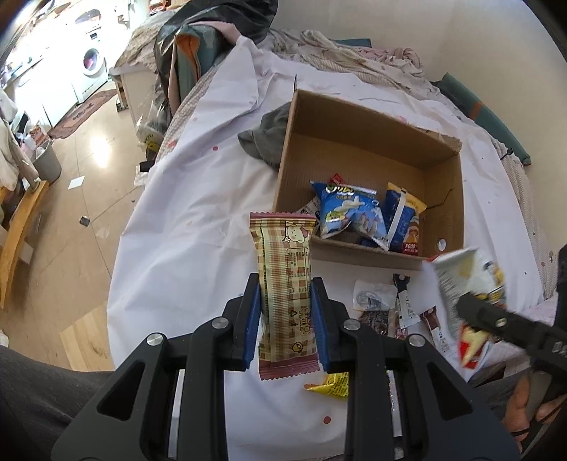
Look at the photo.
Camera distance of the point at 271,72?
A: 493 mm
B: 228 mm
A

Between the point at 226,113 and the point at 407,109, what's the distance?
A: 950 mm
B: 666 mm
B

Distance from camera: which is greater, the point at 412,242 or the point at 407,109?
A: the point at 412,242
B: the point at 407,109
B

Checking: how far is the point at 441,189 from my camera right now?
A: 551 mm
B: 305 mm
B

